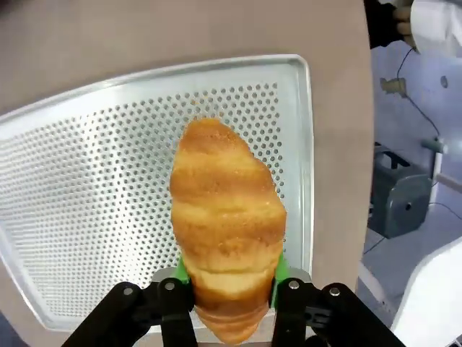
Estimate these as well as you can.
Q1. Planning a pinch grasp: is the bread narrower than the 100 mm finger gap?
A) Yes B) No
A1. A)

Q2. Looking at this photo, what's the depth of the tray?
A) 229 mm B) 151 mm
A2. A)

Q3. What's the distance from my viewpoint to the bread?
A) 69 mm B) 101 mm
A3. B)

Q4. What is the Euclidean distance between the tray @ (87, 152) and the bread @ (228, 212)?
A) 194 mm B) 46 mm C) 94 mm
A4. A)

